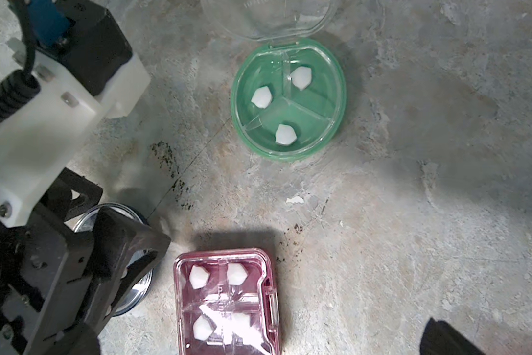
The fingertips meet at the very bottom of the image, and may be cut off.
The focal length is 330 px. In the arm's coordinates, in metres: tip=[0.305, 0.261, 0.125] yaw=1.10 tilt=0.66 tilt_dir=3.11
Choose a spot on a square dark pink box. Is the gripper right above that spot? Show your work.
Square dark pink box: at (226, 287)
Going straight down, the gripper lands at: (311, 264)
Error right in the picture ≈ -0.053 m
Error up in the picture ≈ -0.013 m
Picture right, in the arm's axes = (cos(yaw), sin(yaw)) = (cos(1.10), sin(1.10)) = (0.454, 0.891)
Picture up, in the arm's axes = (-sin(yaw), cos(yaw)) = (-0.891, 0.454)
Move = error right * picture right + error up * picture up = -0.053 * (0.454, 0.891) + (-0.013) * (-0.891, 0.454) = (-0.012, -0.053) m
Target = tip + move = (0.305, 0.261) + (-0.012, -0.053) = (0.293, 0.208) m
Length of the move = sqrt((-0.012)^2 + (-0.053)^2) = 0.054 m
Lined up (within 0.02 m)? 0.054 >= 0.02, so no
